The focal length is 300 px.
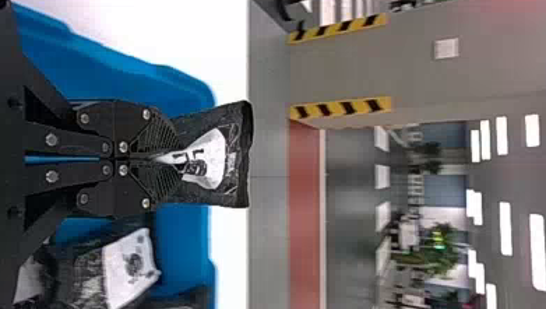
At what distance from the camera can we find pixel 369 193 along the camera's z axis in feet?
18.090

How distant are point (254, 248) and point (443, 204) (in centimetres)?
681.4

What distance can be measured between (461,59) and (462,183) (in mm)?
6251

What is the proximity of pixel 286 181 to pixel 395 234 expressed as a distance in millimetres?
6102

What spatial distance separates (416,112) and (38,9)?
2.346 metres

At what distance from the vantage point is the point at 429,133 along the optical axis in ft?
24.633

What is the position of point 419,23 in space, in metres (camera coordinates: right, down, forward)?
(1.008, -0.904, 2.060)

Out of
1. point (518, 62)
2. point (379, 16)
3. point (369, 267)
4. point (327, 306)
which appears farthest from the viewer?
point (369, 267)

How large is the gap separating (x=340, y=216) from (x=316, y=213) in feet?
2.753

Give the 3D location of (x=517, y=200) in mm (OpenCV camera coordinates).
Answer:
(4067, 768, 4926)

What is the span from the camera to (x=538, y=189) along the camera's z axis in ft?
14.122

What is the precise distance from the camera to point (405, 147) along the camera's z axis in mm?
7736

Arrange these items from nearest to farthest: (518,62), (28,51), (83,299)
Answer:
1. (28,51)
2. (83,299)
3. (518,62)

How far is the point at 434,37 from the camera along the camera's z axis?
2.008 meters

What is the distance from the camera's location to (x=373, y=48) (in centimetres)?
219.2

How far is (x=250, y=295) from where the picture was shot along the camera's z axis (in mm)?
1875

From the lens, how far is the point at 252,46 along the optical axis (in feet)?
6.630

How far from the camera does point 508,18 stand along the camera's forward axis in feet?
5.993

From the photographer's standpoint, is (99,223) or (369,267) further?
(369,267)

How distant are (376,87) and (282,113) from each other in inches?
28.45

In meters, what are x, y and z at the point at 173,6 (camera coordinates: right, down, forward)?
(-0.130, -0.194, 0.398)

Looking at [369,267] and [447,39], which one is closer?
[447,39]

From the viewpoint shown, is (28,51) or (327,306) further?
(327,306)
